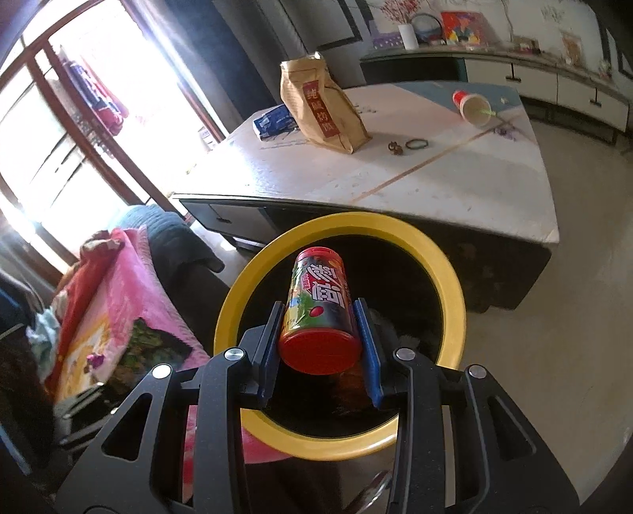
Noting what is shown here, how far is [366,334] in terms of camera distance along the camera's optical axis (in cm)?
9.4

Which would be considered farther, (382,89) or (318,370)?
(382,89)

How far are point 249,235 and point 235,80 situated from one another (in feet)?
4.491

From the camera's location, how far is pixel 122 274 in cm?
38.8

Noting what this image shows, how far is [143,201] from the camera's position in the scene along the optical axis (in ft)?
4.667

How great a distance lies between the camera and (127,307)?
0.302 meters

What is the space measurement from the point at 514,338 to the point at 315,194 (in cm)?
61.0

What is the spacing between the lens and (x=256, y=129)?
0.837 metres

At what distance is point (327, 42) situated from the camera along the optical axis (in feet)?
4.996

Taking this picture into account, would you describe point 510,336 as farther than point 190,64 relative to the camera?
No

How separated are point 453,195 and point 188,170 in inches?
115.82

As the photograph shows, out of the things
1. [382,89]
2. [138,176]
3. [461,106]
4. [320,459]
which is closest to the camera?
[320,459]

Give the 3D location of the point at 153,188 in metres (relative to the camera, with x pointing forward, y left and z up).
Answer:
(1.465, 1.205, 0.468)

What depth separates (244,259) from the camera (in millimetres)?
1163

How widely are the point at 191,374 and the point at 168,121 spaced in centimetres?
277.2

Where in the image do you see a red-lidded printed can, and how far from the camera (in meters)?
(321,293), 0.114 meters

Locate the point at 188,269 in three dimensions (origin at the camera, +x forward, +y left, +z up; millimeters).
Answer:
(726, 425, -57)

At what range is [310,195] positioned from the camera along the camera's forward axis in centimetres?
50.0
